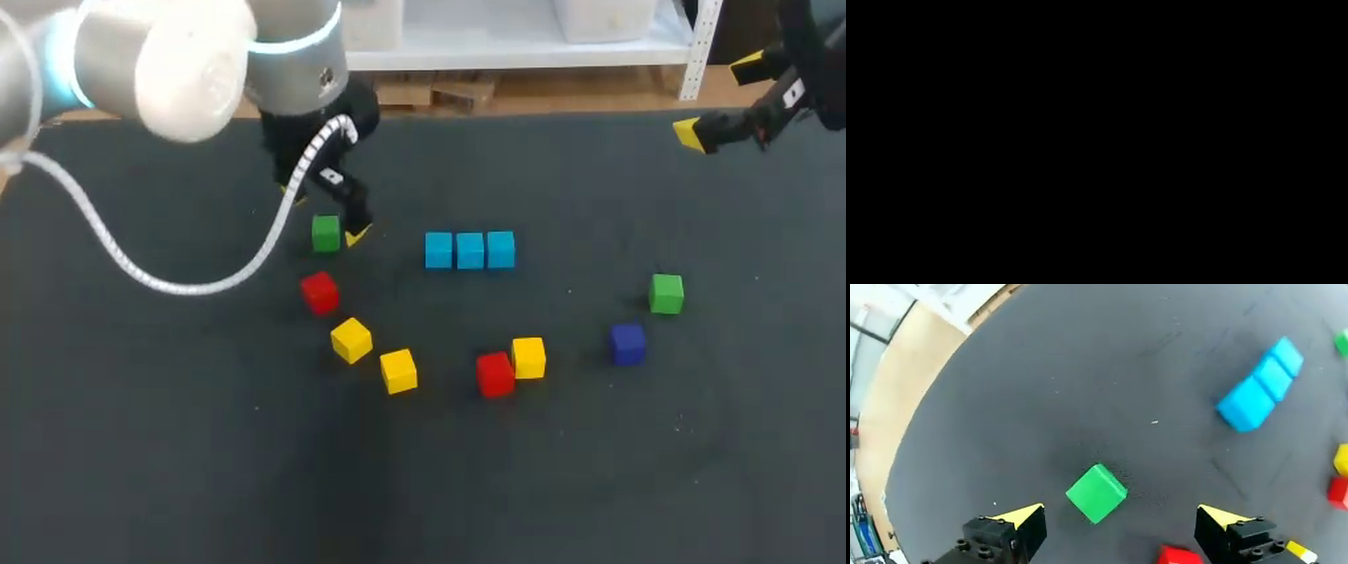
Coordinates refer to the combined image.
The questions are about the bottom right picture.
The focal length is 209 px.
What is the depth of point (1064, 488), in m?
0.167
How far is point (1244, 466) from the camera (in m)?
0.158
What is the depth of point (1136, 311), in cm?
18.0
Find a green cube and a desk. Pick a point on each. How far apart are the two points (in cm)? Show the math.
Green cube: pixel (1098, 494), depth ≈ 13.7 cm
Desk: pixel (1092, 368), depth ≈ 17.6 cm
Offset in the image plane ≈ 9.8 cm
Depth offset = 17.6 - 13.7 = 3.9 cm
Total distance = sqrt(offset in the image plane^2 + depth offset^2) = sqrt(9.8^2 + 3.9^2) = 10.5 cm
